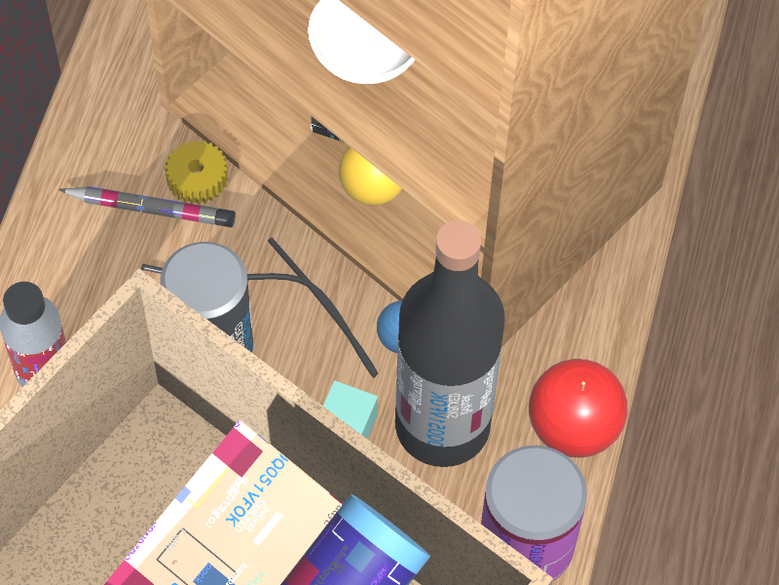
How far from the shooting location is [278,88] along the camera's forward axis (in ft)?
5.503

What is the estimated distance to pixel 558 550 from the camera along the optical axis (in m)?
1.626

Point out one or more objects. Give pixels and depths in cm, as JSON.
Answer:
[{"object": "bowl", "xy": [353, 46], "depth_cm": 168.3}, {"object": "gear", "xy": [196, 162], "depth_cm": 184.1}]

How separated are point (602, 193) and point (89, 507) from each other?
468mm

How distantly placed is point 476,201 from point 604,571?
107.6 centimetres

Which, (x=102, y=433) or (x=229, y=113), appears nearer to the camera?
(x=102, y=433)

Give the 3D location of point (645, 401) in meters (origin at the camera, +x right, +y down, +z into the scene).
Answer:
(0.314, 0.133, 2.711)

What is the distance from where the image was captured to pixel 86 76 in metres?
1.896

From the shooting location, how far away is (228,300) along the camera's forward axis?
5.451 ft

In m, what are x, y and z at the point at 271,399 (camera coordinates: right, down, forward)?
(-0.086, 0.077, 1.600)

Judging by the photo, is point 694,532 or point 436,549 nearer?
point 436,549

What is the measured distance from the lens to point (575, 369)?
170.0 cm

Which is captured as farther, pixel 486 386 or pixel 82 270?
pixel 82 270

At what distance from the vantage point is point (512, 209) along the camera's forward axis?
1.569 metres

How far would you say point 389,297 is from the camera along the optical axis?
1.802 metres

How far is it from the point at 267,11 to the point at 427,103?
0.148m

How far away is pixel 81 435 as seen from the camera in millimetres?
1690

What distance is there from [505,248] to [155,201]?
35.0 cm
